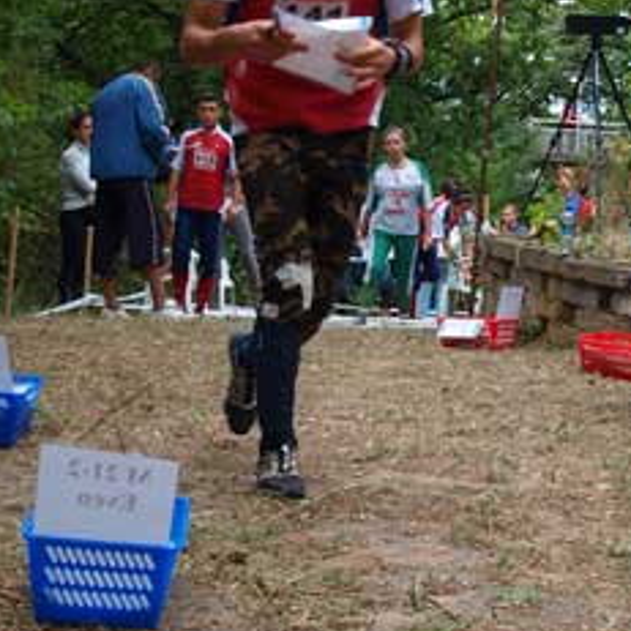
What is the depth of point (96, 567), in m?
2.86
